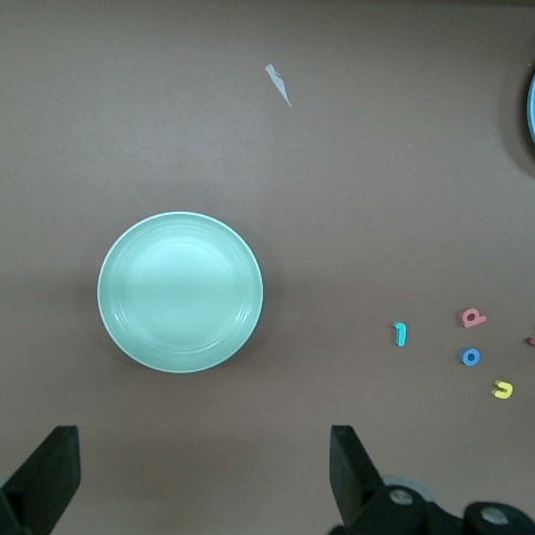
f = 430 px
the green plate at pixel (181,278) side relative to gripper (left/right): Left.
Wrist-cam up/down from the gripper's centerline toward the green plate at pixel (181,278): Up.
